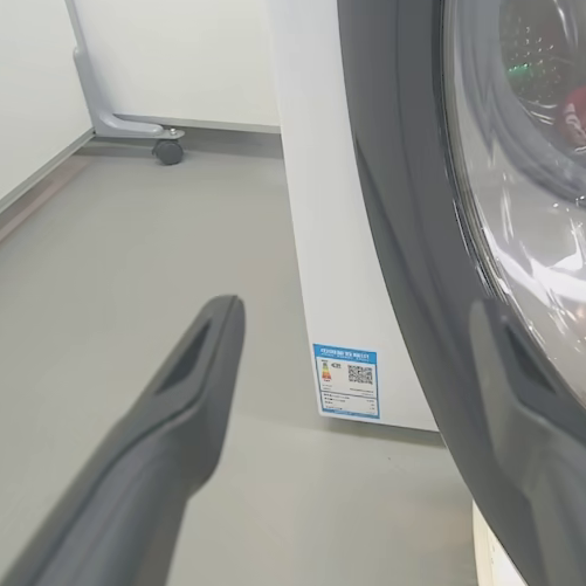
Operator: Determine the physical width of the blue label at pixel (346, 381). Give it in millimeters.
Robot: 64
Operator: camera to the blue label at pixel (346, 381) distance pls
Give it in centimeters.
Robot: 57.2
